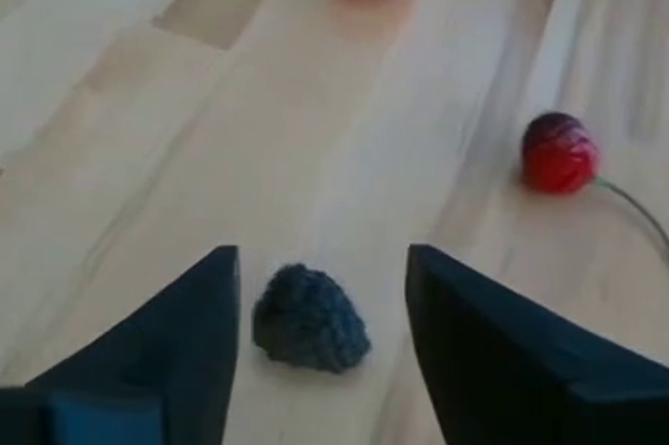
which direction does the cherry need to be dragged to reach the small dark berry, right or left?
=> Left.
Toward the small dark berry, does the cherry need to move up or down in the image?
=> Down.
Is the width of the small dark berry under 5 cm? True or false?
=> True.
